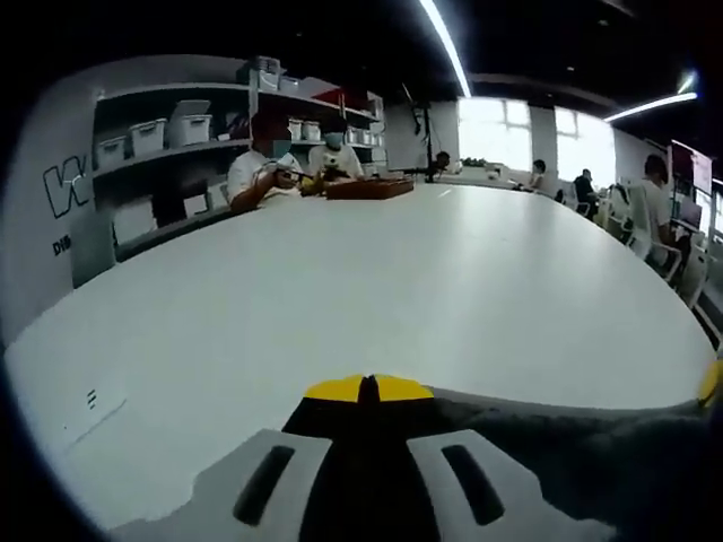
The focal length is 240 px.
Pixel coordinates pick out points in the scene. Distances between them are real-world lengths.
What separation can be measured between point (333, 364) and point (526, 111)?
19.109 feet

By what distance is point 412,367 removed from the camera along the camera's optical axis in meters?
0.145

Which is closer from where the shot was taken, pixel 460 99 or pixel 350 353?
pixel 350 353

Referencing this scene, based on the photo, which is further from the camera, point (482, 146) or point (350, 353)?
point (482, 146)

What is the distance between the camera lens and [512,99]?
3342 millimetres

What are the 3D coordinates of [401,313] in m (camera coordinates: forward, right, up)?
(0.202, 0.031, -0.036)

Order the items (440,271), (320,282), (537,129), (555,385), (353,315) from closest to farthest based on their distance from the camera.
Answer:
(555,385) < (353,315) < (320,282) < (440,271) < (537,129)

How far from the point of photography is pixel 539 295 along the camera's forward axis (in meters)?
0.239

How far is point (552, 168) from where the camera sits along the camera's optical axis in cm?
352.1

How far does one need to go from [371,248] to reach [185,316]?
0.847ft

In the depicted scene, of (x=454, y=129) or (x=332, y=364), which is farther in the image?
(x=454, y=129)

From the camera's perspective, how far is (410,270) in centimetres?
28.6

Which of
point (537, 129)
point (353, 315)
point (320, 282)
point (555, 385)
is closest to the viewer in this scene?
point (555, 385)

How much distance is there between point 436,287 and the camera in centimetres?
25.0

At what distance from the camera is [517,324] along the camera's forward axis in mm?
187

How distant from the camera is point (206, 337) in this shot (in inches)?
5.92

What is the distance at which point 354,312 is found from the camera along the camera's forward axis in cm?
20.1

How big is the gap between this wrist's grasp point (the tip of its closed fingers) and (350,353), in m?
0.032

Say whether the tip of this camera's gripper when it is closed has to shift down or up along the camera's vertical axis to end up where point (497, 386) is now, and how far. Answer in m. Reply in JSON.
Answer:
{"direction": "down", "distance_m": 0.025}

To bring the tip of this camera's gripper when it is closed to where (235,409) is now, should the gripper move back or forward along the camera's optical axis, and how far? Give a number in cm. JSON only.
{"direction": "back", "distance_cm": 2.3}

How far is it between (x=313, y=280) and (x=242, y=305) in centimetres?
8.1

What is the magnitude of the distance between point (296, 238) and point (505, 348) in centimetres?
33.4

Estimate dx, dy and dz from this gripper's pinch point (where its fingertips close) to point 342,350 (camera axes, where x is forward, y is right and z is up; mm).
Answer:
(33, -13, -4)

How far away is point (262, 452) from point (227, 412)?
7.1cm

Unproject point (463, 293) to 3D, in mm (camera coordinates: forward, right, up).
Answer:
(241, 105, -23)

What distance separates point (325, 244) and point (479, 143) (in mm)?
5200

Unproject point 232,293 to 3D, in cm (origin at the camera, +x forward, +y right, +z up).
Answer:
(21.3, -13.4, -2.2)
